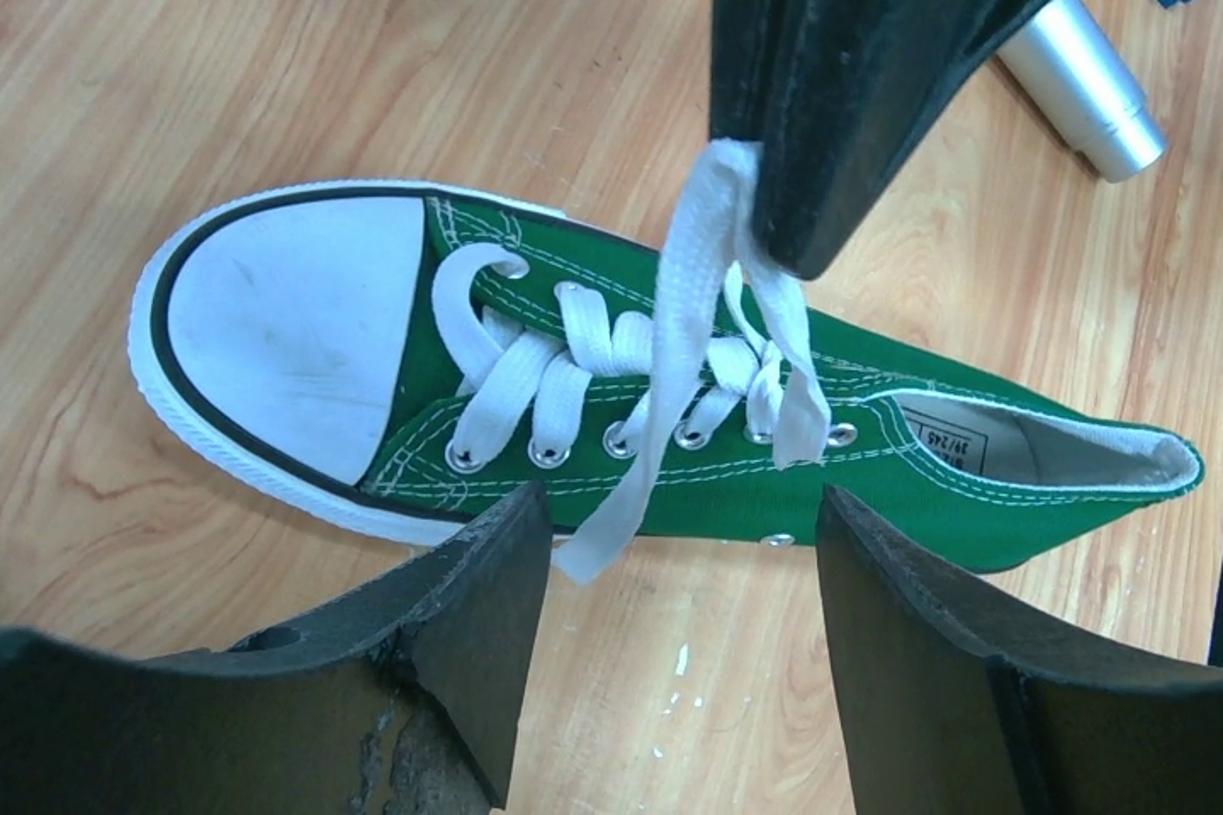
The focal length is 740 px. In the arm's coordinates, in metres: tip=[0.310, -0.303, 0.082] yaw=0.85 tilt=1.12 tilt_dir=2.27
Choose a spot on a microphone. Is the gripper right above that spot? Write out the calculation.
Microphone: at (1079, 87)
Where the gripper would land: (645, 511)
Offset right in the image: about 0.174 m
Offset up in the image: about 0.172 m
Image right, in the arm's axes = (cos(yaw), sin(yaw)) = (cos(0.85), sin(0.85)) = (0.660, 0.751)
Image up, in the arm's axes = (-sin(yaw), cos(yaw)) = (-0.751, 0.660)
Move = offset right * image right + offset up * image up = 0.174 * (0.660, 0.751) + 0.172 * (-0.751, 0.660) = (-0.014, 0.244) m
New position = tip + move = (0.310, -0.303) + (-0.014, 0.244) = (0.296, -0.059) m
Distance to move = sqrt((-0.014)^2 + 0.244^2) = 0.244 m
Lined up (within 0.02 m)? 0.244 >= 0.02, so no
